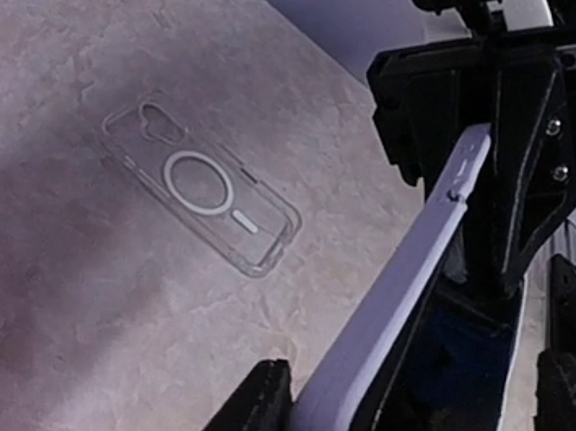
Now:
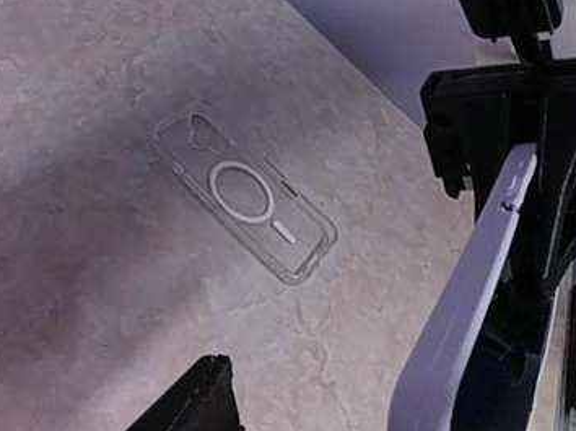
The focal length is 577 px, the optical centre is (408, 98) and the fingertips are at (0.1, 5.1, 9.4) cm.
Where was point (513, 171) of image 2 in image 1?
[463, 156]
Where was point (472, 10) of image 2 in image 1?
out of view
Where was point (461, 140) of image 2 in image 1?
[409, 124]
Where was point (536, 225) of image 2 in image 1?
[491, 214]
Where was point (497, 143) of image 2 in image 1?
[446, 126]
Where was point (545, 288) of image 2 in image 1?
[506, 283]
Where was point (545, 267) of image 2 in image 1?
[504, 260]
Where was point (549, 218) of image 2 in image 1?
[506, 206]
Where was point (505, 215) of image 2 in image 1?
[449, 207]
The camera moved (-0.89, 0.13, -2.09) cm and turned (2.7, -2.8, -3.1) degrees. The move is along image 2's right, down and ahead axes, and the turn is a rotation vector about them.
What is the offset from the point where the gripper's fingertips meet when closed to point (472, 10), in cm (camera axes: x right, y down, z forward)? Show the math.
Same point in image 1: out of view, so can't triangulate
Depth by eye ≈ 20.7 cm
Right of the camera = (x − centre x) × depth / focal length = (472 − 408) × 20.7 / 577 = 2.3 cm
Down from the camera = (y − centre y) × depth / focal length = (10 − 98) × 20.7 / 577 = -3.2 cm
Offset = (right, down, depth) − fingertips = (2.3, -3.2, 20.7) − (0.1, 5.1, 9.4) = (2.2, -8.3, 11.3) cm
Would the fingertips close on that exact spot? no
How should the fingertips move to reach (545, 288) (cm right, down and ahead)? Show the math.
Same point in image 1: (506, 283)
Lens distortion: significant, but it mostly cancels in the depth
Corrected for the turn = (506, 283) rotated by (-2.7, 2.8, 3.1) degrees = (526, 321)
Disparity in y = 321 − 288 = 33 px
Pixels from centre = 321 − 98 = 223 px
Depth = (focal length × move down − pixels from centre × move ahead) / disparity = (577 × 0.13 − 223 × (-2.09)) / 33 = (75.01 − (-466.07)) / 33 = 541.08 / 33 = 16.4 cm
Right of the camera ≈ 4.1 cm
Down from the camera ≈ 5.7 cm
Offset = (right, down, depth) − fingertips = (4.1, 5.7, 16.4) − (0.1, 5.1, 9.4) = (4.0, 0.6, 7.0) cm
Would the fingertips close on that exact spot? no
